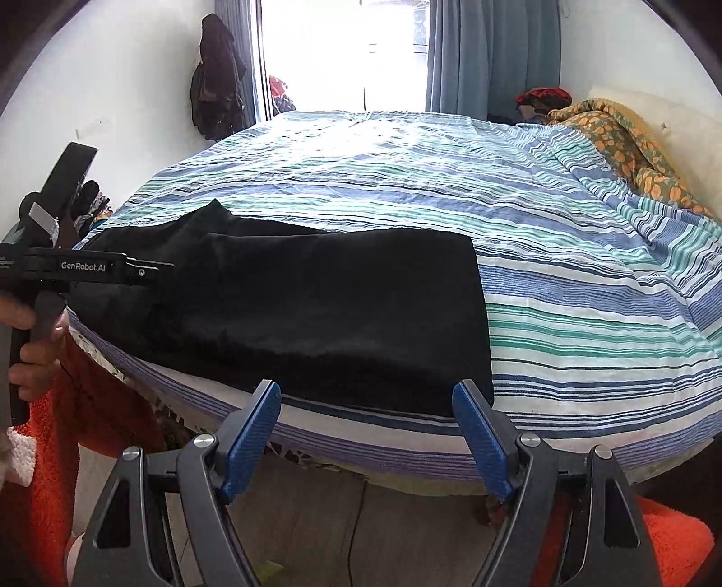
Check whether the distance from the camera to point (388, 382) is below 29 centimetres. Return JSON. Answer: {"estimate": true}
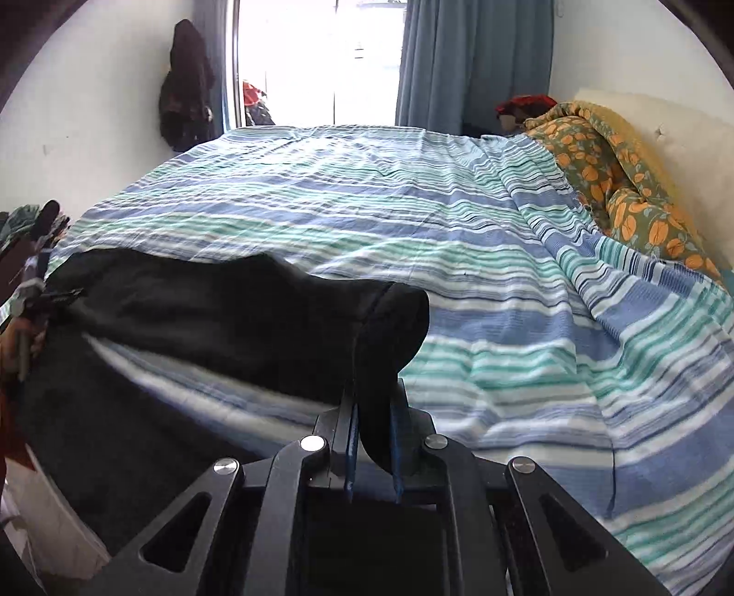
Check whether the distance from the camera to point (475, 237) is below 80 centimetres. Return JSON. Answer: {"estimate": true}
